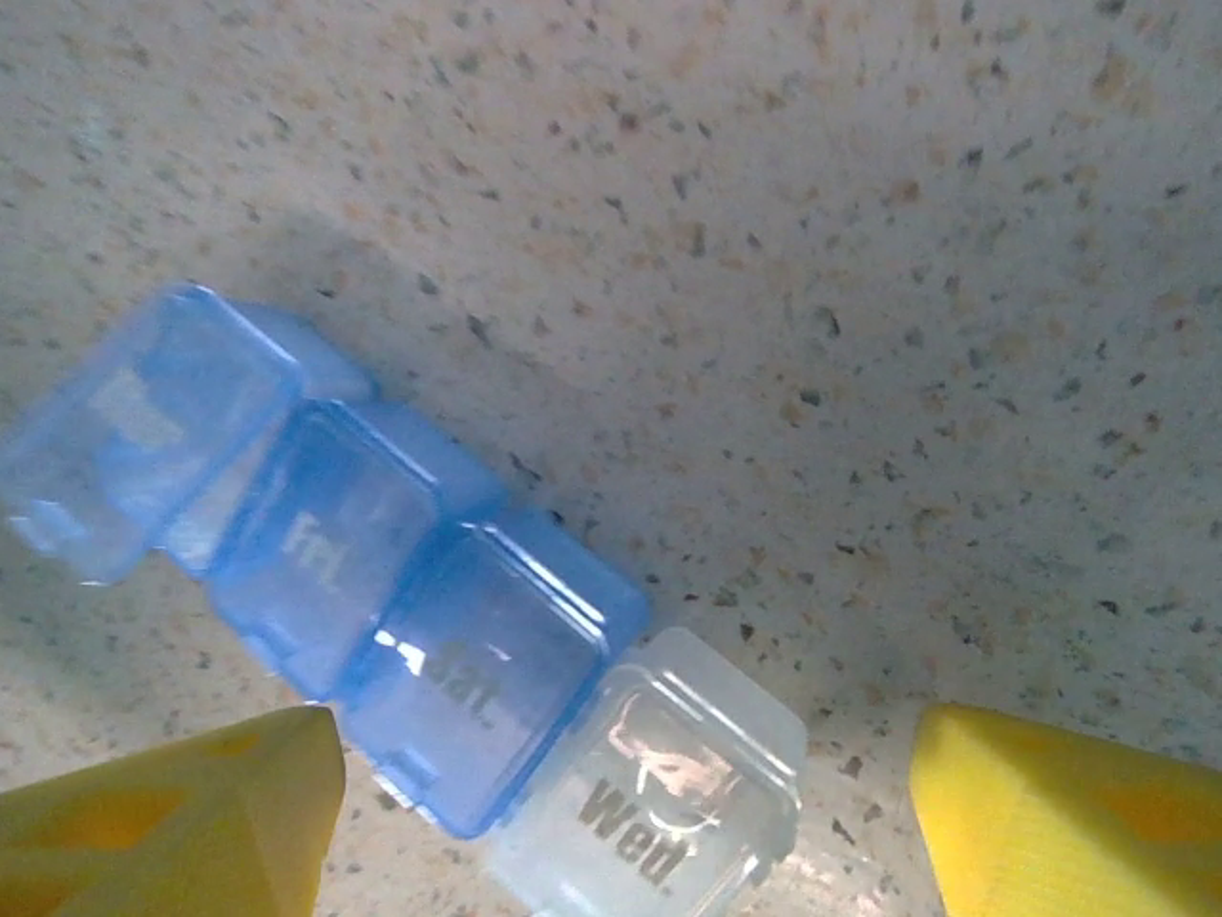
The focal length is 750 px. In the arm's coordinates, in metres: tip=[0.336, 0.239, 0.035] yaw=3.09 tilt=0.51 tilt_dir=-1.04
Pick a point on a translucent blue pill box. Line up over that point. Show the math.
Translucent blue pill box: pixel (493, 644)
Where the gripper would land: (633, 732)
Gap right in the picture ~ -0.019 m
Gap up in the picture ~ 0.011 m
Picture right, in the arm's axes = (cos(yaw), sin(yaw)) = (cos(3.09), sin(3.09)) = (-0.999, 0.052)
Picture up, in the arm's axes = (-sin(yaw), cos(yaw)) = (-0.052, -0.999)
Move = gap right * picture right + gap up * picture up = -0.019 * (-0.999, 0.052) + 0.011 * (-0.052, -0.999) = (0.018, -0.012) m
New position = tip + move = (0.336, 0.239) + (0.018, -0.012) = (0.354, 0.227) m
Distance to move = sqrt(0.018**2 + (-0.012)**2) = 0.022 m
Lined up to begin with (within 0.02 m)? 0.022 >= 0.02, so no
